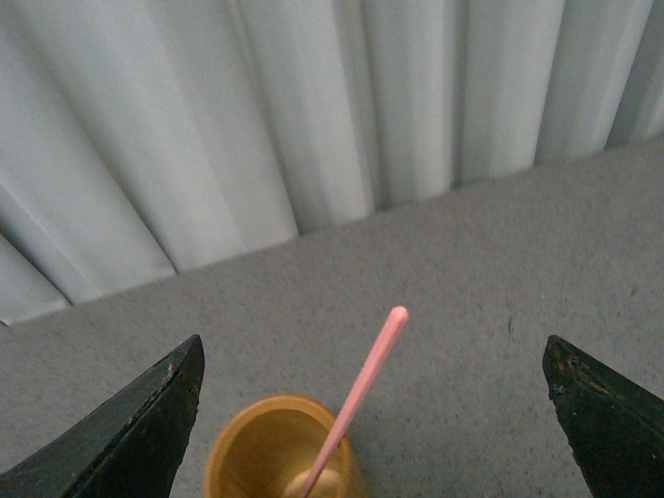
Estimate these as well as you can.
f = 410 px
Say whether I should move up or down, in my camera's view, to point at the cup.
down
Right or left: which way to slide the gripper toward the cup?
left
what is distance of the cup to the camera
10.8 in
